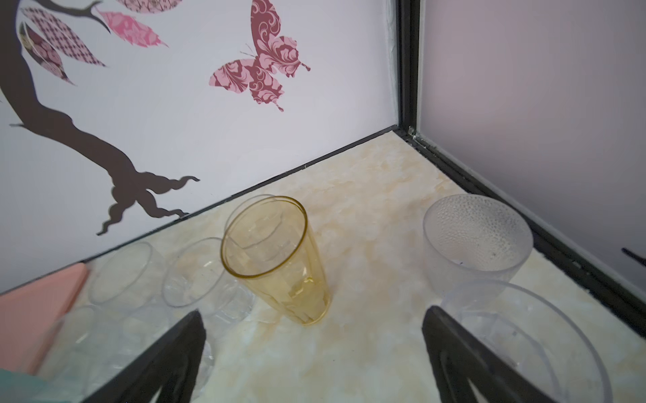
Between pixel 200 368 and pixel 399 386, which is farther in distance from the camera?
pixel 200 368

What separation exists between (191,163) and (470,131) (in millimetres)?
539

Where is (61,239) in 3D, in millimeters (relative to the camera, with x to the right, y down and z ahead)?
(-554, 101, 495)

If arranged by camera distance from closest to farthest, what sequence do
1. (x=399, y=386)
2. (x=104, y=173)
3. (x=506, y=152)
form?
(x=399, y=386), (x=506, y=152), (x=104, y=173)

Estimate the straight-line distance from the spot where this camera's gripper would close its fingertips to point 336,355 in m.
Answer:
0.190

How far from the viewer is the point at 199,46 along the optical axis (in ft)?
1.252

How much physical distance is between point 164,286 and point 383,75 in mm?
517

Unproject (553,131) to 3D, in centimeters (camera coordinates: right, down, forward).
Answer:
(28.7, -6.7, 27.1)

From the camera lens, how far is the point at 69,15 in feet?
1.046

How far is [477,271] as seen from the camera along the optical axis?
167mm

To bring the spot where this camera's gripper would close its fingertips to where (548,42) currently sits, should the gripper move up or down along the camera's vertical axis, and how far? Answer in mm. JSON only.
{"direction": "up", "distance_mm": 203}

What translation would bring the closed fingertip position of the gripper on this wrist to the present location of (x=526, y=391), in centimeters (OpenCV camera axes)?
(5.3, -0.5, -3.9)

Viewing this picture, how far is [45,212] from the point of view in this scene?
459mm

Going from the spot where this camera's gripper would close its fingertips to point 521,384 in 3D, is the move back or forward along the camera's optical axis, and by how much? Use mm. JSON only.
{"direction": "back", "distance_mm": 37}

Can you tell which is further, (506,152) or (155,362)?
(506,152)

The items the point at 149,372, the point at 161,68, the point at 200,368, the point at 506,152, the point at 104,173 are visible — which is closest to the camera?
the point at 149,372

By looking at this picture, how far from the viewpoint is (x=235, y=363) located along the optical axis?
0.874 feet

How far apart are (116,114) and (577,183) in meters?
0.686

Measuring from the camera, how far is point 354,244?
0.330m

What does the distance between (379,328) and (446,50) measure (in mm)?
412

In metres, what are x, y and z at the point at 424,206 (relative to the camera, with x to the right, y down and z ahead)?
(0.166, 0.021, 0.339)

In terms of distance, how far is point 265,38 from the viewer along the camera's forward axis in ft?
1.320

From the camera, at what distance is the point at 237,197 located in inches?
19.30

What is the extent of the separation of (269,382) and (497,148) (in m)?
0.432

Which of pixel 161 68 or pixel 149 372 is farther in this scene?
pixel 161 68

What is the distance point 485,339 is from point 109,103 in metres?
0.603

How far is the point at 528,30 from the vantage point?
0.858ft
